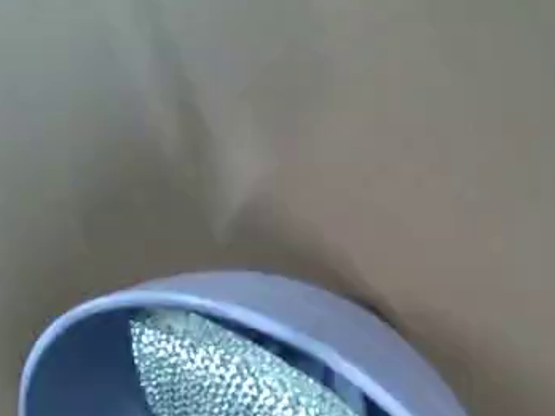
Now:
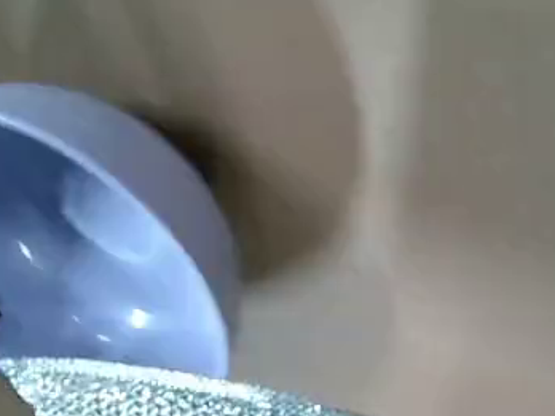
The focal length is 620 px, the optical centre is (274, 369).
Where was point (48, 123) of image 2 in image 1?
[290, 316]
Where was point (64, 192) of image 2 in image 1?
hidden
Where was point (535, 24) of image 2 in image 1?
out of view
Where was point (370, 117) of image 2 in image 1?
out of view
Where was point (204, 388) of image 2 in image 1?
moved
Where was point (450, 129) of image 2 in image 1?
out of view
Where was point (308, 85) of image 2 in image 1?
out of view
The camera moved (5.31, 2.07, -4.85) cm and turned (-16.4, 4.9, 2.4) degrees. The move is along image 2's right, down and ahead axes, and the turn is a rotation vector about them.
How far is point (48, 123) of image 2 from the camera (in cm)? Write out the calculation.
Match in image 1: (290, 316)
Lens distortion: small
Without the rotation = (290, 316) rotated by (16.4, -4.9, -2.4) degrees = (230, 128)
Shift in x = 230 − 48 = 182 px
Pixels from centre = 230 − 274 = -44 px
Depth = (focal length × move right − pixels from centre × move ahead) ÷ shift = (620 × 5.31 − (-44) × (-4.85)) ÷ 182 = (3292.2 − 213.4) ÷ 182 = 3078.8 ÷ 182 = 16.9 cm
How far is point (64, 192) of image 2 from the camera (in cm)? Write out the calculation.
Match in image 1: hidden, so can't triangulate
Depth ≈ 23.7 cm
